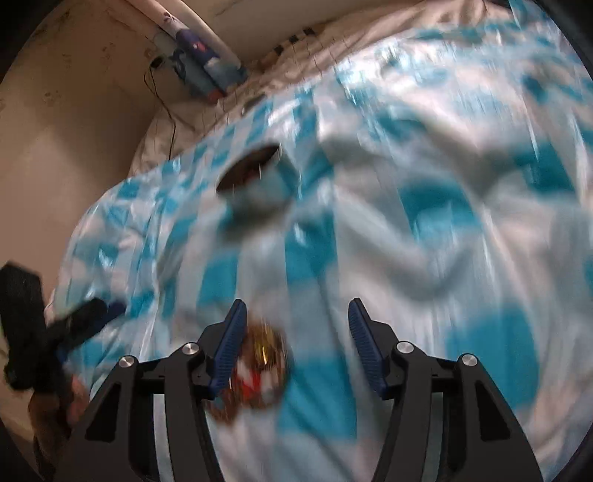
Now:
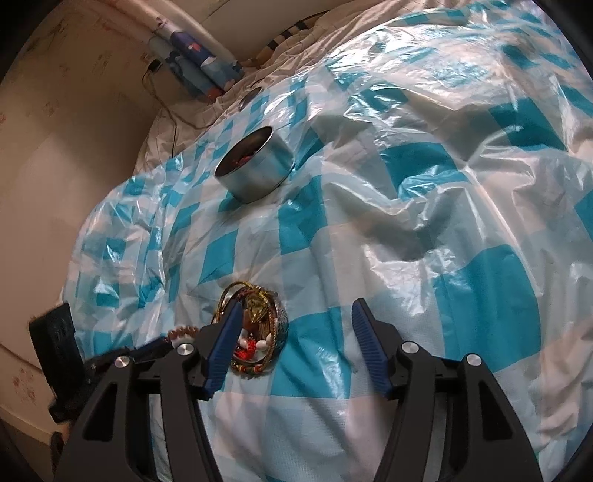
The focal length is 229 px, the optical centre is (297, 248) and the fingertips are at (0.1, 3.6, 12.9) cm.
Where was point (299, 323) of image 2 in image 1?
[306, 364]
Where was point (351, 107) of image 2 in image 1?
[365, 130]
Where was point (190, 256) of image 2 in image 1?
[187, 272]
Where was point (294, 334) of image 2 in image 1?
[301, 375]
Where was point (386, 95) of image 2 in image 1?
[403, 121]
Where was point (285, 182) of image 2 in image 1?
[291, 204]
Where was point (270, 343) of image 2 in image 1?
[276, 381]
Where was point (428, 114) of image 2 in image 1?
[445, 147]
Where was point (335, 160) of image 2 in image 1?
[346, 188]
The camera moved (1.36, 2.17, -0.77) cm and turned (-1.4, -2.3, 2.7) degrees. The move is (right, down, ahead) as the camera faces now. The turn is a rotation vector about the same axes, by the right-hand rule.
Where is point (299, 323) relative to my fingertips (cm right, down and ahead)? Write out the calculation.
Same point in image 1: (306, 364)
Lens distortion: too large to triangulate
Estimated depth ≈ 14.6 cm
Right of the camera ≈ 0.1 cm
Down from the camera ≈ 5.0 cm
From the fingertips = (right, down, depth) − fingertips = (0.1, 5.0, 14.6) − (0.1, 3.6, 12.9) = (0.0, 1.4, 1.7) cm
Between the fingers? maybe
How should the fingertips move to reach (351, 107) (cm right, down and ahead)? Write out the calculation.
Same point in image 1: (365, 130)
Lens distortion: large, but it mostly cancels out here
With the camera's turn undone = (365, 130) rotated by (1.4, 2.3, -2.7) degrees = (370, 118)
Disparity in x = 370 − 351 = 19 px
Pixels from centre = 370 − 297 = 73 px
Depth = (focal length × move right − pixels from centre × move ahead) / disparity = (229 × 1.36 − 73 × (-0.77)) / 19 = (311.44 − (-56.21)) / 19 = 367.65 / 19 = 19.3 cm
Right of the camera ≈ 5.4 cm
Down from the camera ≈ -14.1 cm
From the fingertips = (right, down, depth) − fingertips = (5.4, -14.1, 19.3) − (0.1, 3.6, 12.9) = (5.3, -17.7, 6.4) cm
Between the fingers? no
